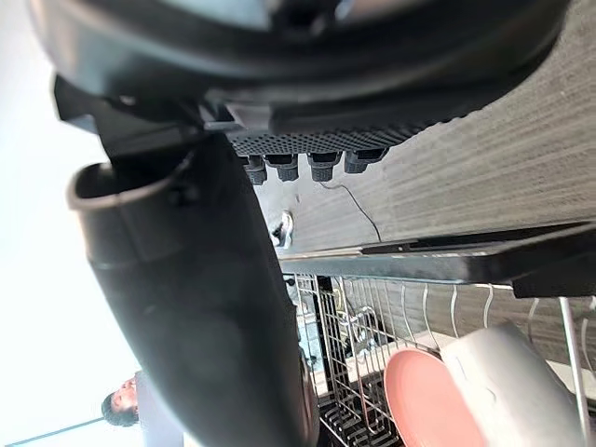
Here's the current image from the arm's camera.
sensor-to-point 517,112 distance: 60 centimeters
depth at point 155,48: 4 centimeters
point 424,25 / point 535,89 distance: 73 centimeters
